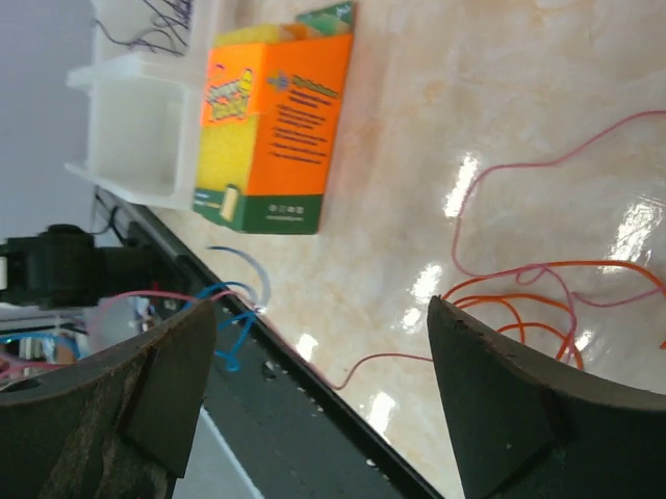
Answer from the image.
Q: Which direction, right or left, would a robot push the white divided tray at (139, 161) to get it to the orange-green box at (274, 94)?
A: right
Q: I'm curious, is the orange-green box at (274, 94) wider than 5 cm?
A: yes
Q: Seen from the camera, does the orange-green box at (274, 94) have to move closer or farther to get over to the white divided tray at (139, 161)?
A: farther
